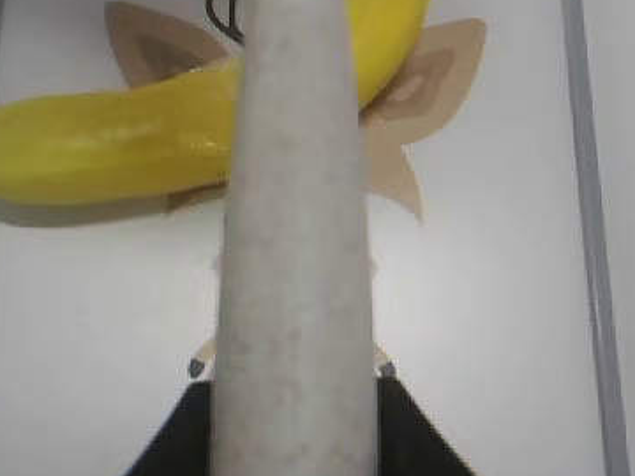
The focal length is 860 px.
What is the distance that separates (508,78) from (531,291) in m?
0.08

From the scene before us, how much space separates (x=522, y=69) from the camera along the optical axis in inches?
12.64

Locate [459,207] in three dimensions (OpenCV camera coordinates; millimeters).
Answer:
(49, -11, 302)

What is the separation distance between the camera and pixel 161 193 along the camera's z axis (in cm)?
28.3

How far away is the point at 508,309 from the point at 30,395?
0.519 ft

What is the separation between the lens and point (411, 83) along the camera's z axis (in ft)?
1.03

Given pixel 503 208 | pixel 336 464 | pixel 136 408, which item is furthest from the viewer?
pixel 503 208

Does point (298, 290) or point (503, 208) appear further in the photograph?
point (503, 208)

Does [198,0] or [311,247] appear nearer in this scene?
[311,247]

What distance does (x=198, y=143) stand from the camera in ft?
0.89

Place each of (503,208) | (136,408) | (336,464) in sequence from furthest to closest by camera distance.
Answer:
(503,208) → (136,408) → (336,464)

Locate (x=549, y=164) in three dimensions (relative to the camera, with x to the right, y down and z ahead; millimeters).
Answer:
(82, -26, 310)

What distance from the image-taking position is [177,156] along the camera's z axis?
0.27 meters

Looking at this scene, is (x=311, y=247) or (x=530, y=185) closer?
(x=311, y=247)

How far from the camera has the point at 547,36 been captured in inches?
12.84

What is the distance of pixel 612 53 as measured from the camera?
328mm

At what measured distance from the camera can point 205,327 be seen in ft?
0.93

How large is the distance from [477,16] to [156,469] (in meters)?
0.27

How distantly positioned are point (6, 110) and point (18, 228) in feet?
0.14

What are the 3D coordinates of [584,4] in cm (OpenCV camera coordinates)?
(10.1, -8.8, 33.3)

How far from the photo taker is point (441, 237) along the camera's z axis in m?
0.30

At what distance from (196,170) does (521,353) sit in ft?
0.40

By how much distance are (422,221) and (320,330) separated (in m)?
0.22
